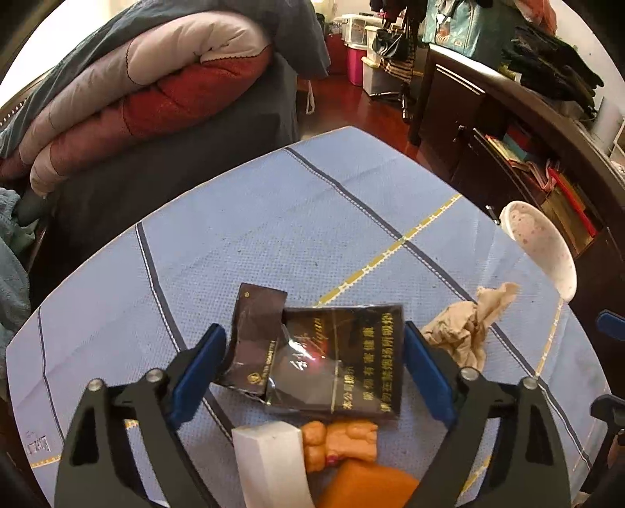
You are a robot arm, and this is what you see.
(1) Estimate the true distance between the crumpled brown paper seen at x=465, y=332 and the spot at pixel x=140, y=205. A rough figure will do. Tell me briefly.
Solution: About 18 inches apart.
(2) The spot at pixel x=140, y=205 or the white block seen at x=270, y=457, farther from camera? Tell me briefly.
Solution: That would be the spot at pixel x=140, y=205.
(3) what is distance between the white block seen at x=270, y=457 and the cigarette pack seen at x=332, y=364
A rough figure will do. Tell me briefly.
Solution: I get 2 inches.
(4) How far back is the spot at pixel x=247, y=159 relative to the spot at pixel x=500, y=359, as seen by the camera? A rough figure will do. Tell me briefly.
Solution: 7 inches farther.
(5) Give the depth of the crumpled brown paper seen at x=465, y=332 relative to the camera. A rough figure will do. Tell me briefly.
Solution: The camera is 4 inches from the crumpled brown paper seen at x=465, y=332.
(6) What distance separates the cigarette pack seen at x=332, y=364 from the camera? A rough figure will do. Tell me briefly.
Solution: The cigarette pack seen at x=332, y=364 sits about 4 inches away.
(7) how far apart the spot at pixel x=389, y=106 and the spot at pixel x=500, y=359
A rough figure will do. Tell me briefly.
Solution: It comes to 77 inches.
